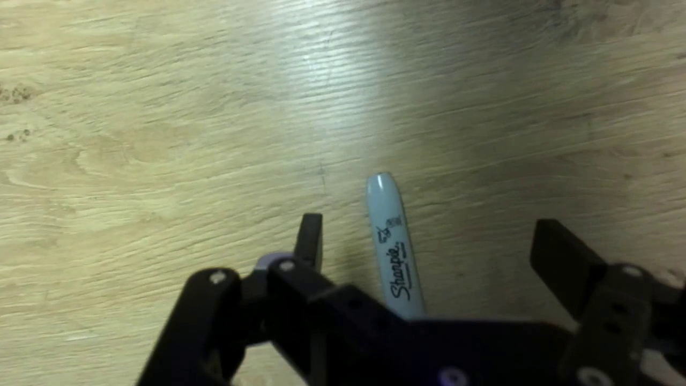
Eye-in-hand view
**Question:** Are the camera and the point at (625, 182) less than 0.4 m apart? (yes/no)
**Answer:** yes

**Question:** Which is closer: the point at (17, 124), the point at (585, 366)? Answer in a sentence.
**Answer:** Pretty sure it's the point at (585, 366).

**Question:** Distance, the point at (336, 89) to the point at (281, 151)? Answer in a sentence.
**Answer:** My estimate is 0.050 m.

**Question:** The point at (336, 89) is how far from the camera? Tell me briefly.
**Answer:** Depth: 0.234 m.

**Question:** distance from camera to the point at (566, 73)? Answer in a sentence.
**Answer:** It's about 0.222 m away.

**Question:** Work out how far the point at (281, 151) is from the camera's viewpoint. Tell me briefly.
**Answer:** About 0.240 m from the camera.

**Question:** Say how far the point at (353, 43) is from the point at (566, 73). Answer in a sentence.
**Answer:** They're about 0.122 m apart.

**Question:** Let me know whether the point at (353, 43) is farther from the camera than 0.43 m. (yes/no)
**Answer:** no

